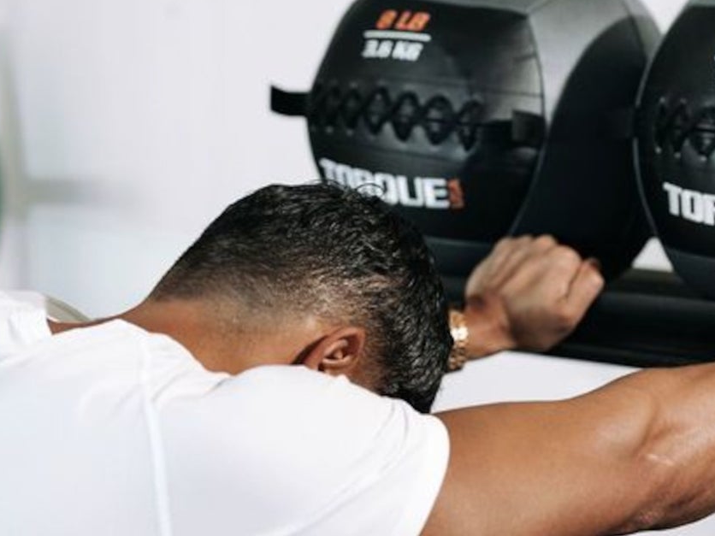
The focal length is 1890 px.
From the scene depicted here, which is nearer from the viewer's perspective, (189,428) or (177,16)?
(189,428)

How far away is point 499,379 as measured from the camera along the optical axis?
2.46m

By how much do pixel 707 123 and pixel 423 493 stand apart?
0.43 m

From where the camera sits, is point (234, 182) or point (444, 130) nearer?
point (444, 130)

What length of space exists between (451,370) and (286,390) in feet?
1.10

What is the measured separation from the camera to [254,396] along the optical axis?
4.15 feet

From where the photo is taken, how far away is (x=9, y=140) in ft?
10.0

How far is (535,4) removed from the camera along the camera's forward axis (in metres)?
1.70

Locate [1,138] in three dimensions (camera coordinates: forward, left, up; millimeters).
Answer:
(3058, 563, 203)

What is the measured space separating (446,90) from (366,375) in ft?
1.15

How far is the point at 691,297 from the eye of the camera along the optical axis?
167cm

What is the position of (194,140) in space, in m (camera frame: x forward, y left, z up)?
(2.73, 0.23, 0.18)

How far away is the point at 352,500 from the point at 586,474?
0.18 metres

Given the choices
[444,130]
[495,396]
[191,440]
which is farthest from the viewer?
[495,396]

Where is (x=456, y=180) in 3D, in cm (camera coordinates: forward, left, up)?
(169, -9, 8)

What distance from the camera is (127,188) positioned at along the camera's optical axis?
2.84m

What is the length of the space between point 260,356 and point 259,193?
0.52ft

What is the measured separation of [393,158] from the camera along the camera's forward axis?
1.71 meters

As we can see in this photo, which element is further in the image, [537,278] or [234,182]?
[234,182]

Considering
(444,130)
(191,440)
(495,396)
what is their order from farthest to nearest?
1. (495,396)
2. (444,130)
3. (191,440)

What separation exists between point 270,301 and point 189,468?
7.5 inches

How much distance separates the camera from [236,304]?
1.42 m

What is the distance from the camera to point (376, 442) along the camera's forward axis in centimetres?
129
